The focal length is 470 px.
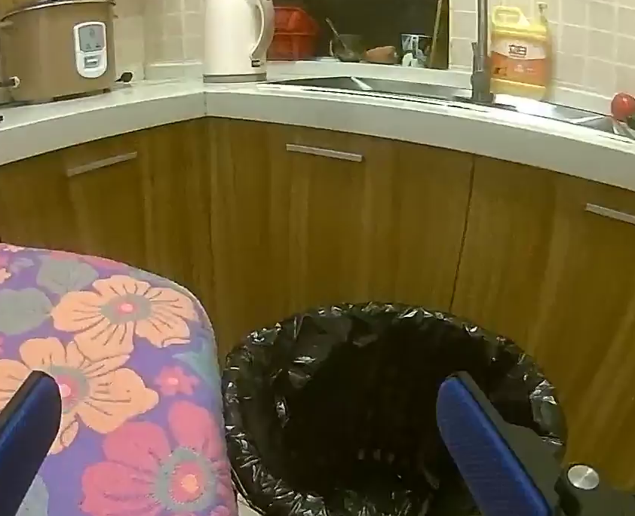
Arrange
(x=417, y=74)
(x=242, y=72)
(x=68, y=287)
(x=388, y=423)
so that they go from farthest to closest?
(x=417, y=74)
(x=242, y=72)
(x=388, y=423)
(x=68, y=287)

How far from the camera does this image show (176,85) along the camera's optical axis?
3.159ft

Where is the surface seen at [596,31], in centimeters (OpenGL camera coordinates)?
(70.1, 53.6, -88.3)

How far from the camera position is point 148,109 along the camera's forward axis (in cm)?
73.3

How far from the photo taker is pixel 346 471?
499mm

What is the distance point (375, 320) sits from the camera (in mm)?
452

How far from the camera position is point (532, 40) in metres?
0.921

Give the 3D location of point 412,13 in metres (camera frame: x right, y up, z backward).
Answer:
(0.283, 0.677, -1.156)

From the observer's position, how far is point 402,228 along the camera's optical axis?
2.435 feet

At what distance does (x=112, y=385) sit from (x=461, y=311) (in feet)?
1.977

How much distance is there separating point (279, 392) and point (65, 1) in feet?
2.865

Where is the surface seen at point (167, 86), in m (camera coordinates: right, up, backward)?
(-0.334, 0.393, -0.966)

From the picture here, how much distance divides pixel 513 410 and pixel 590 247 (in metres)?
0.353

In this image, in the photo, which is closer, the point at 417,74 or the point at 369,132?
the point at 369,132

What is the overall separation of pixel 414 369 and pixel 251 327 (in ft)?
1.997

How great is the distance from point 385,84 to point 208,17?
46.6 centimetres

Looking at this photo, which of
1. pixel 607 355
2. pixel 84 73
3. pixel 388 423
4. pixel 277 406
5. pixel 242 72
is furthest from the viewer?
pixel 242 72

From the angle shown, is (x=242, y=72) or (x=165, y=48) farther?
(x=165, y=48)

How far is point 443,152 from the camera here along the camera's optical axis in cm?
65.7

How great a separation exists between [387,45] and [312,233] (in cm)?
72.7

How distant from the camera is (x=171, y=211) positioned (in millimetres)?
864

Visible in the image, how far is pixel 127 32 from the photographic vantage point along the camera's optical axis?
122.3cm

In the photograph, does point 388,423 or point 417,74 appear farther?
point 417,74
